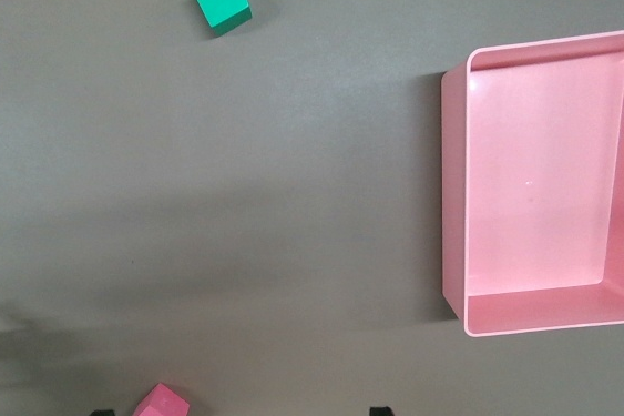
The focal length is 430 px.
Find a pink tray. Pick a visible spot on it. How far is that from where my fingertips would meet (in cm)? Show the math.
Where the fingertips would meet: pixel (243, 414), depth ~ 16.4 cm
Pink tray: pixel (533, 159), depth ~ 55.4 cm
Forward = object depth - fingertip depth = 55.4 - 16.4 = 39.0 cm
Right of the fingertips ~ 35.2 cm
Down from the fingertips ~ -18.9 cm
Straight-line distance = sqrt(forward**2 + right**2 + down**2) = sqrt(39.0**2 + 35.2**2 + (-18.9)**2) = 55.8 cm
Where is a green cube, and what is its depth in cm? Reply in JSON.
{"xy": [226, 9], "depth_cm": 47.4}
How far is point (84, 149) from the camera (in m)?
0.565
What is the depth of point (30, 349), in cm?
65.1
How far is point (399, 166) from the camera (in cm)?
56.3
